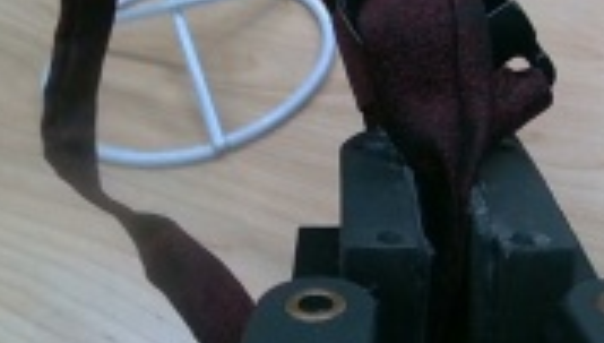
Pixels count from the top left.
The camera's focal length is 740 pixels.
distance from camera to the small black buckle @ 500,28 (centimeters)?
9.2 cm
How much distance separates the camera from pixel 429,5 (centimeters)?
8.7 cm
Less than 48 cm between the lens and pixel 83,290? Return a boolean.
True
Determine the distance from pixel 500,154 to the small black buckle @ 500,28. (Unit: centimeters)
1.6 cm
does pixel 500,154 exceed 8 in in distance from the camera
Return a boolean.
False
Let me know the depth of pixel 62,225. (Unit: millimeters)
294 mm
